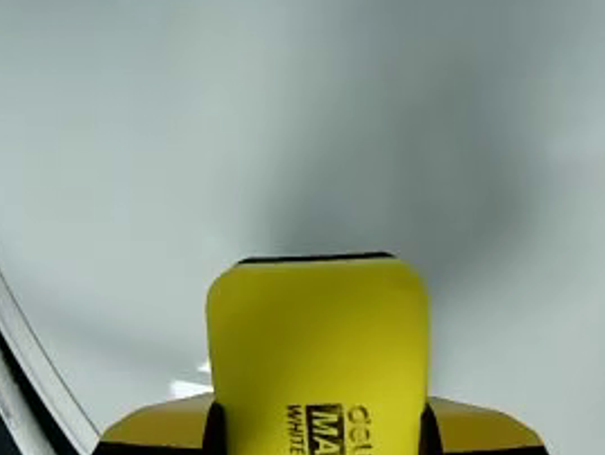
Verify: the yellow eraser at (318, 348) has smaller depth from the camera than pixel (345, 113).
yes

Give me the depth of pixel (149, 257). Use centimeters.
The distance from the camera to pixel (149, 257) is 18.2 cm.

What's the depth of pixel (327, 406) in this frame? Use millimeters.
The camera sees pixel (327, 406) at a depth of 98 mm.

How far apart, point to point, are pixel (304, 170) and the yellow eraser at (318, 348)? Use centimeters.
A straight line from pixel (304, 170) to the yellow eraser at (318, 348) would be 9.2 cm long.

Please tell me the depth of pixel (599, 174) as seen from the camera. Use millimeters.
The estimated depth of pixel (599, 174) from the camera is 171 mm.

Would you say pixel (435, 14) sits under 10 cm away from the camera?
no

